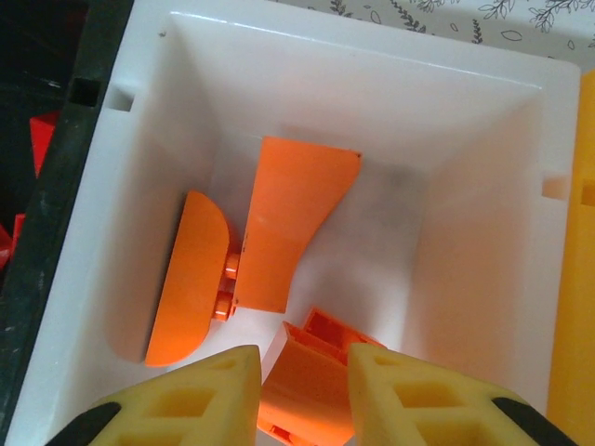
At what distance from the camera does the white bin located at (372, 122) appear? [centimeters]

13.0 centimeters

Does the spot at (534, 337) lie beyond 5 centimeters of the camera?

Yes

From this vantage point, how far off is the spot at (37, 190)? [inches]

3.4 inches

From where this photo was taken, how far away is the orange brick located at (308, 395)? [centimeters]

10.1 centimeters

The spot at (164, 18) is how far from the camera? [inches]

3.7 inches

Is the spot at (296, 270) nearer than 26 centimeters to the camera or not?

Yes

